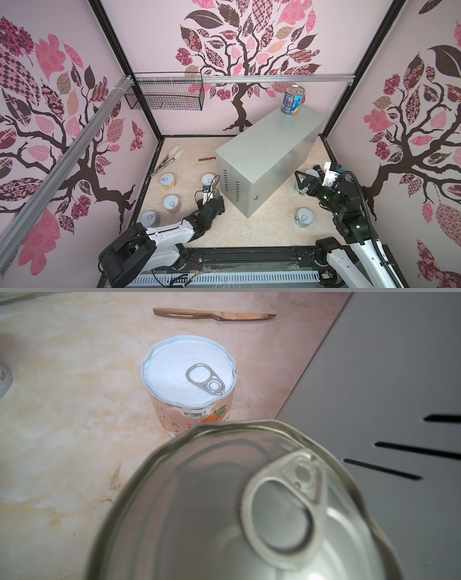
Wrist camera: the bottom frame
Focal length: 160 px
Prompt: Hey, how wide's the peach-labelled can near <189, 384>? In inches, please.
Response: Roughly 2.7 inches.

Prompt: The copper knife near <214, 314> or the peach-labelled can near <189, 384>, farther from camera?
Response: The copper knife.

